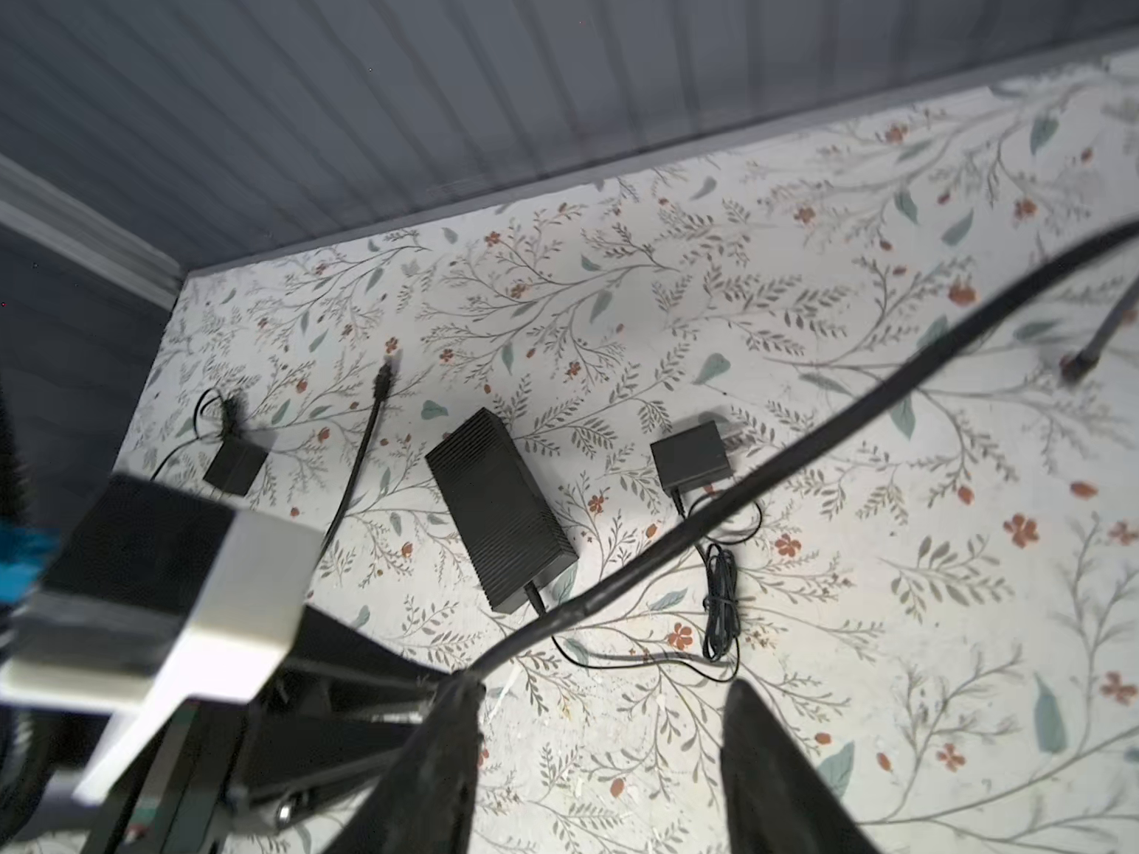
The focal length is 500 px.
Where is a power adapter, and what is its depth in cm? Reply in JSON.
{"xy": [502, 509], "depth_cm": 37.7}
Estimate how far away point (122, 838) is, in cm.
13.3
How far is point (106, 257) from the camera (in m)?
0.670
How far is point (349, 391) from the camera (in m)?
0.512
